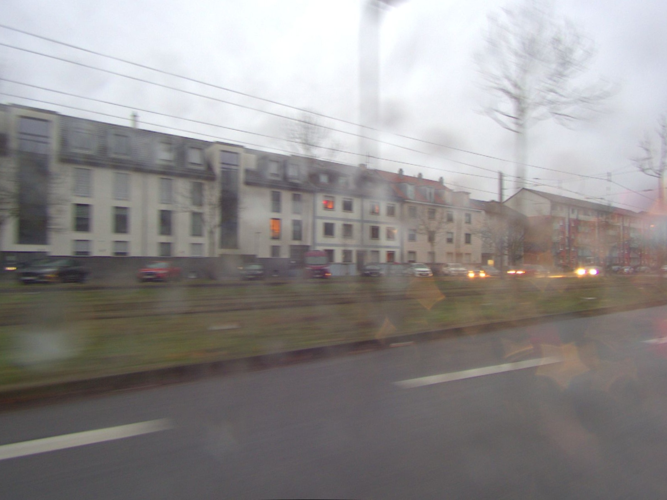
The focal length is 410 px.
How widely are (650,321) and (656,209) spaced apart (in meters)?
13.3

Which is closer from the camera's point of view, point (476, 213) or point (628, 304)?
point (628, 304)

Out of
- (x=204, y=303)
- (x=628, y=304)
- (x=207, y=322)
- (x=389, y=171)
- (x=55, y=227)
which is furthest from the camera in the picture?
(x=389, y=171)

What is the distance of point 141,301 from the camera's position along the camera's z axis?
1077cm

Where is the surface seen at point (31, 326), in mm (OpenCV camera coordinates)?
(-5040, 1216, 6579)

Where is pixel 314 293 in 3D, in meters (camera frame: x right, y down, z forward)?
(-0.70, 1.46, 14.25)

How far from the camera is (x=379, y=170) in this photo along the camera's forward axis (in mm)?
59894

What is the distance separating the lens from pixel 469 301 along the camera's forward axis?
12161 mm

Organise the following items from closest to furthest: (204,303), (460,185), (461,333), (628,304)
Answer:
(461,333) < (204,303) < (628,304) < (460,185)

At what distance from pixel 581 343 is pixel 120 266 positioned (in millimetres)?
35132

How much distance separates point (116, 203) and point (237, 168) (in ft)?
39.6

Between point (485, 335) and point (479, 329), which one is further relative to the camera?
point (479, 329)

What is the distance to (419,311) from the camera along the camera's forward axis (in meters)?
9.53

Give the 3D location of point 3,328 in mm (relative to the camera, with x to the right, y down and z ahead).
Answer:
(-5262, 1206, 6263)

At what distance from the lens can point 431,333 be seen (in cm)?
791

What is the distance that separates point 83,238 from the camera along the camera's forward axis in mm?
32537

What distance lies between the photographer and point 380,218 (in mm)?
53867

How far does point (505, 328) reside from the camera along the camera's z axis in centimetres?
873

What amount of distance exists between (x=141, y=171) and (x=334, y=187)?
850 inches

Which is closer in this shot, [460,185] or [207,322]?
[207,322]

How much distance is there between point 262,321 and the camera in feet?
24.9

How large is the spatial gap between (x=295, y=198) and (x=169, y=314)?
37.9 metres

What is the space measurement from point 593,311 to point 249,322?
388 inches
